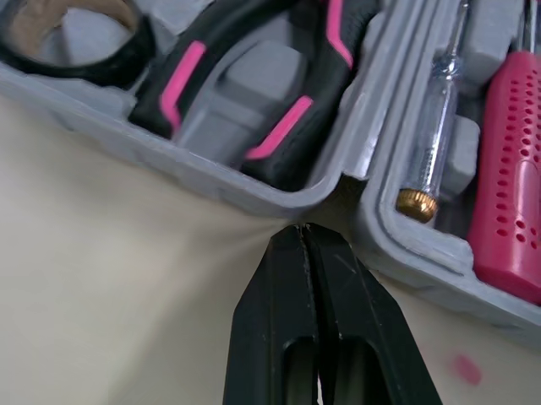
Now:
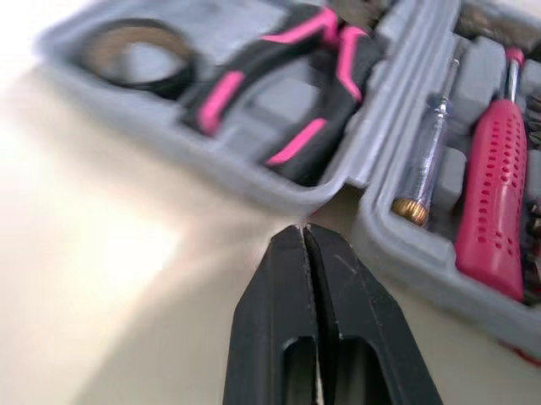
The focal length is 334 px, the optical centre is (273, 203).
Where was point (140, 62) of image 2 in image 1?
[75, 38]
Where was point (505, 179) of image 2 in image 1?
[526, 153]
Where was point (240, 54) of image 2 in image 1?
[205, 16]
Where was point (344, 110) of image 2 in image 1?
[336, 82]
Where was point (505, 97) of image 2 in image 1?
[524, 48]
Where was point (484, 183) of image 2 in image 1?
[502, 160]
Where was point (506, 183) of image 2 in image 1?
[527, 158]
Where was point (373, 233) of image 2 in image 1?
[377, 240]
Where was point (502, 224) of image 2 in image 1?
[524, 210]
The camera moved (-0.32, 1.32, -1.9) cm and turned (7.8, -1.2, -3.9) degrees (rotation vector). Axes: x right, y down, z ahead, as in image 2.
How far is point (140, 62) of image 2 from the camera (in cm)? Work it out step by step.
In image 1: (75, 38)
Lens distortion: small
With the camera's turn undone = (75, 38) rotated by (-7.8, 1.2, 3.9) degrees = (105, 81)
Shift in x = 105 - 140 = -35 px
Pixels from centre = 105 - 273 = -168 px
Depth = (focal length × move right - pixels from centre × move ahead) / shift = (334 × (-0.32) - (-168) × (-1.9)) / (-35) = (-106.88 - 319.2) / (-35) = -426.08 / (-35) = 12.2 cm
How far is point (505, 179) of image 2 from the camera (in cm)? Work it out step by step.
In image 1: (526, 153)
Lens distortion: small
With the camera's turn undone = (526, 153) rotated by (-7.8, 1.2, 3.9) degrees = (537, 216)
Shift in y = 216 - 179 = 37 px
Pixels from centre = 216 - 203 = 13 px
Depth = (focal length × move down - pixels from centre × move ahead) / shift = (334 × 1.32 - 13 × (-1.9)) / 37 = (440.88 - (-24.7)) / 37 = 465.58 / 37 = 12.6 cm
